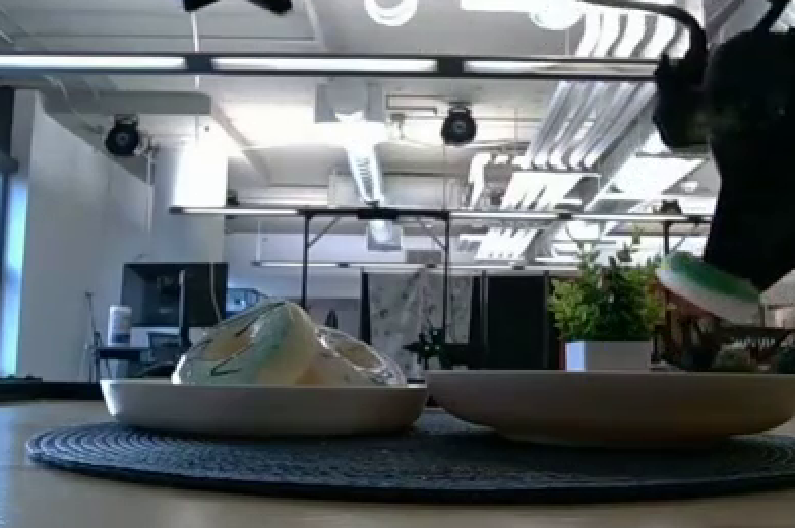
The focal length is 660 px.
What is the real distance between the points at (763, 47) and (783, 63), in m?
0.012
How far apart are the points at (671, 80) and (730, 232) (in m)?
0.090
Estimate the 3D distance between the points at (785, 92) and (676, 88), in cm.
9.6
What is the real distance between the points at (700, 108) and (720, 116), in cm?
1.5
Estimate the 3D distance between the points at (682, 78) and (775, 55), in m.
0.077
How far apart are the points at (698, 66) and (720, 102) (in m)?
0.046
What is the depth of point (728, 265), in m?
0.323
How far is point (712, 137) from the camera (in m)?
0.317
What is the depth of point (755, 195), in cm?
32.1
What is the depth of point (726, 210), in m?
0.324
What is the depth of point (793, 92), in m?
0.265
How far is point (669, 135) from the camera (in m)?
0.393
